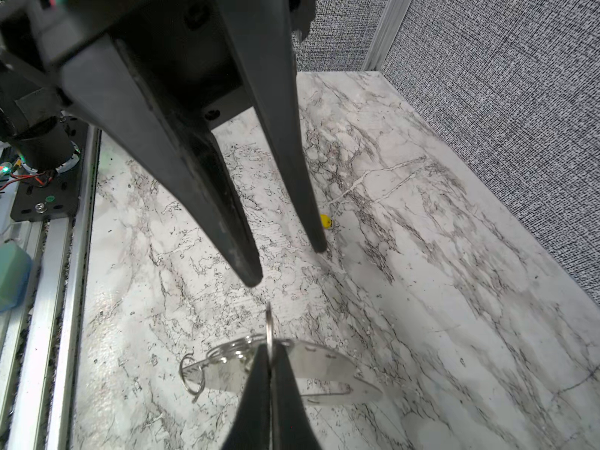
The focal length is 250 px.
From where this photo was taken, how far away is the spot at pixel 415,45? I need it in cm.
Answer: It's about 67.8 centimeters away.
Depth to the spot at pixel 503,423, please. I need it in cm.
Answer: Somewhere near 31.5 centimeters.
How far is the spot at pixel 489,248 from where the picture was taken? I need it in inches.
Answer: That's 18.1 inches.
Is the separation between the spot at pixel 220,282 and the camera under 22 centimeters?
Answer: no
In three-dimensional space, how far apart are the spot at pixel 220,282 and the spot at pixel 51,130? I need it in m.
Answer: I'd say 0.290 meters.
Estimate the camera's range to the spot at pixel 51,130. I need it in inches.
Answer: 11.5 inches or so.
